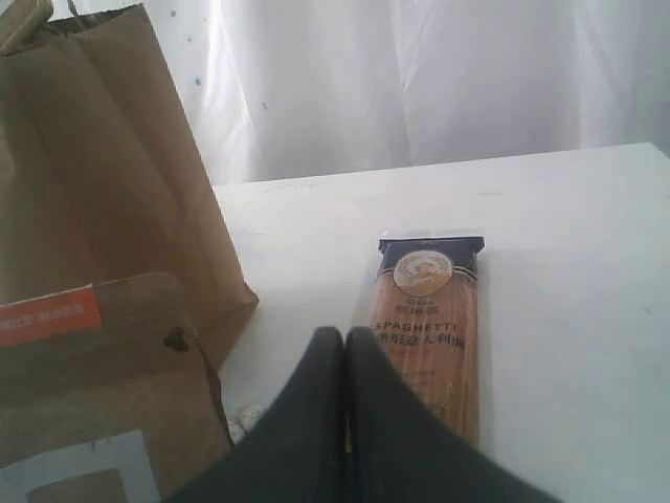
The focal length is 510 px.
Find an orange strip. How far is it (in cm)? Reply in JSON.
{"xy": [40, 319], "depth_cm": 22.0}
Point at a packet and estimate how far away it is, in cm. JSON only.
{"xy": [424, 301], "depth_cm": 41.5}
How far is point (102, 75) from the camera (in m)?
0.31
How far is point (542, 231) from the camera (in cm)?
53.5
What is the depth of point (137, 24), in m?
0.33
